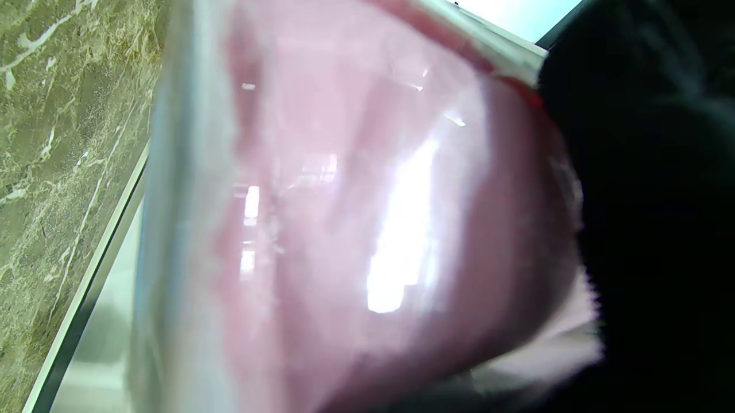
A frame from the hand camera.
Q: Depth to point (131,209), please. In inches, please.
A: 20.7
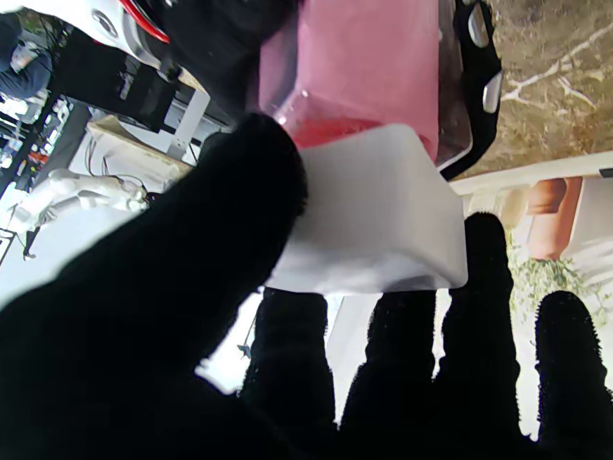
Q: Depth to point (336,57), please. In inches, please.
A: 4.1
